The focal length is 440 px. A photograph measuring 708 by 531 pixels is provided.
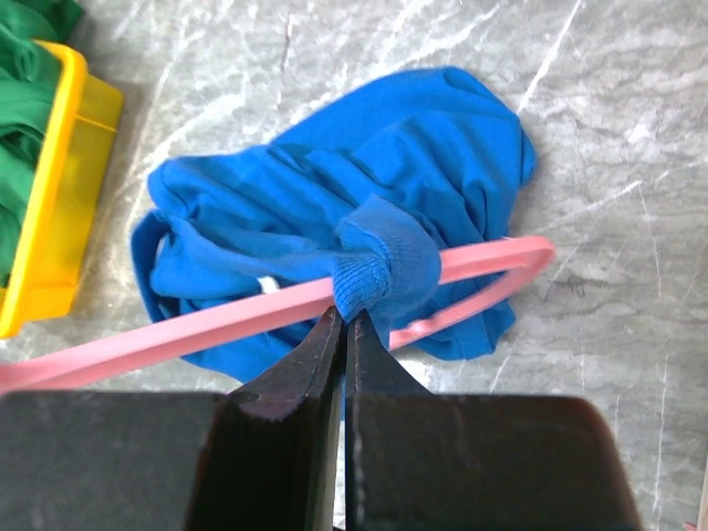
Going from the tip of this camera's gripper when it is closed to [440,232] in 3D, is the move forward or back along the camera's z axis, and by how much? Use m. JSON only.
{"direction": "forward", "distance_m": 0.107}

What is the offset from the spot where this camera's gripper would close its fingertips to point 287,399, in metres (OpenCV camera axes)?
(-0.007, 0.004, -0.077)

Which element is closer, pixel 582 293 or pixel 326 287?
pixel 326 287

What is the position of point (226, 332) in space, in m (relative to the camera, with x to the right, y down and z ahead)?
(-0.041, 0.021, 0.129)

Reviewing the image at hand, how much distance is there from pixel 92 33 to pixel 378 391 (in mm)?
499

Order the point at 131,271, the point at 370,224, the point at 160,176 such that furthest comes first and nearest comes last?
the point at 131,271 > the point at 160,176 > the point at 370,224

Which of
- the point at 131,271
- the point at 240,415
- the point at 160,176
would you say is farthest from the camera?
the point at 131,271

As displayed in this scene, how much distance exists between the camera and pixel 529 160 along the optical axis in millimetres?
255

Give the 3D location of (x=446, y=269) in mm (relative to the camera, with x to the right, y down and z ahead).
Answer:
(32, 2, 165)

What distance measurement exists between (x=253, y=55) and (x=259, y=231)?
164 mm

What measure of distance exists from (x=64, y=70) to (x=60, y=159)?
0.070 metres

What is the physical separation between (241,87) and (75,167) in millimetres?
161

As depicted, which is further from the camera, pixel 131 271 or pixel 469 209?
pixel 131 271

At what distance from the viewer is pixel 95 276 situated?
407 mm

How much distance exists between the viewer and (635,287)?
25.4cm

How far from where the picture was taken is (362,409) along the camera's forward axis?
33 mm

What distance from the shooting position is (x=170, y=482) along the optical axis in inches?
1.19

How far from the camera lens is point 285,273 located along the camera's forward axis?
19.8cm

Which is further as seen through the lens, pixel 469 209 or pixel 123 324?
pixel 123 324

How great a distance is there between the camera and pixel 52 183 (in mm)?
350

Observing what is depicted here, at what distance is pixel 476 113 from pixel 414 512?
267 mm

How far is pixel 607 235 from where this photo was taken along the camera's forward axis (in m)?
0.260

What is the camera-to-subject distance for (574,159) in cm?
26.8

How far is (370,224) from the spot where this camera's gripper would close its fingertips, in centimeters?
3.7

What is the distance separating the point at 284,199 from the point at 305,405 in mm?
251

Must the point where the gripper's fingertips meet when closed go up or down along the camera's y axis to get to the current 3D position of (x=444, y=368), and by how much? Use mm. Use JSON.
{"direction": "down", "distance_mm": 52}

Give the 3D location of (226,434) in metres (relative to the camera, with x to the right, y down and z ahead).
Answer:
(-0.012, 0.015, 0.038)
